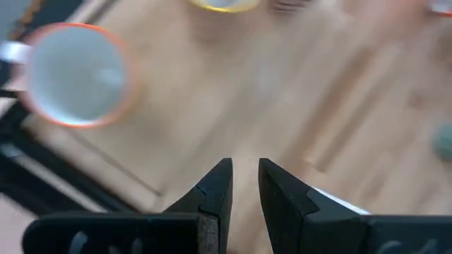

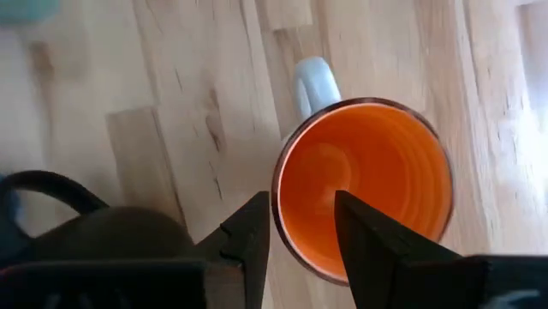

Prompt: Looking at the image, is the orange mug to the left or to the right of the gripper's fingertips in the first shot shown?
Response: left

